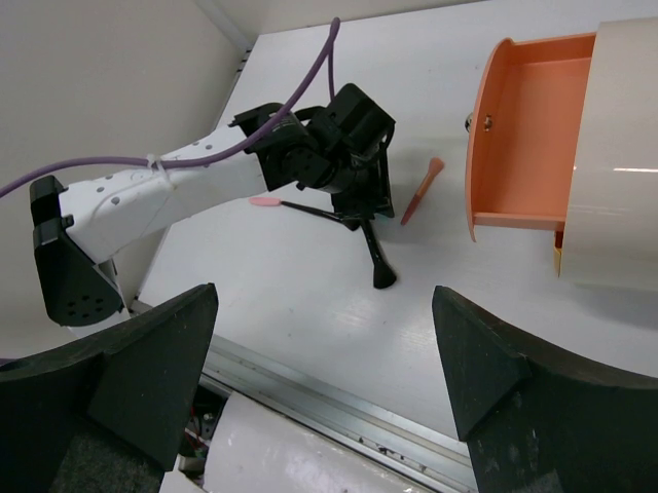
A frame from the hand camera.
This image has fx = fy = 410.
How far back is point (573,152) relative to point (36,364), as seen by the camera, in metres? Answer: About 0.279 metres.
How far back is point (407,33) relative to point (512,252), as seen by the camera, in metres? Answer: About 0.232 metres.
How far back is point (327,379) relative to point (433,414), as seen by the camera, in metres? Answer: About 0.082 metres.
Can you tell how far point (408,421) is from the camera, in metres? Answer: I'd estimate 0.516 metres.
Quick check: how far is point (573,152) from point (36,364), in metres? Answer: ~0.399 metres
